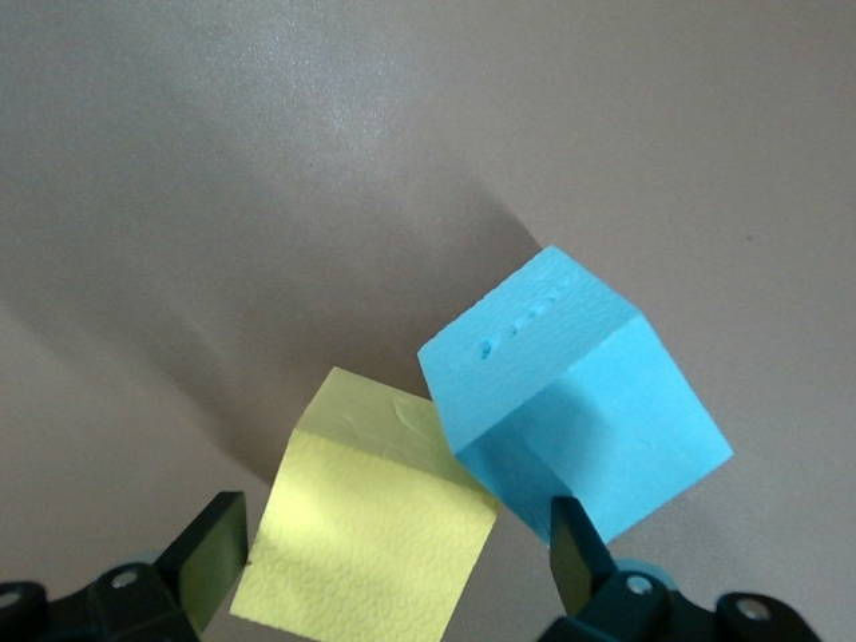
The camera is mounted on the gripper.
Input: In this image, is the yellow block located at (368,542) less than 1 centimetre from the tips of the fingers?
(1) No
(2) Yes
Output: (1) No
